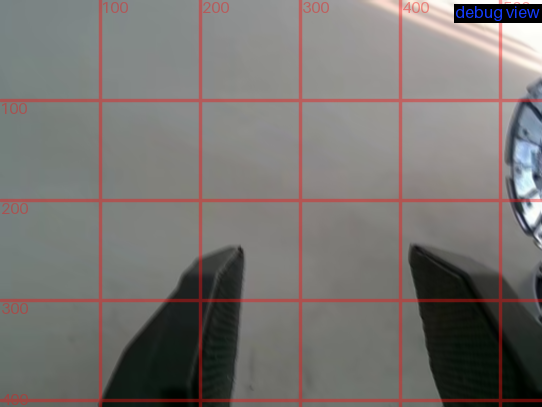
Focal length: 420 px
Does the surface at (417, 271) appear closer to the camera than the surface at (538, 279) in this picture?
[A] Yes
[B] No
[A]
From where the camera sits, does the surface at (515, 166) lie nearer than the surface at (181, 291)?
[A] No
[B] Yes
[A]
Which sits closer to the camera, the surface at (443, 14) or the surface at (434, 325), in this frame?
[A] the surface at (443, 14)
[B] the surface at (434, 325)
[B]
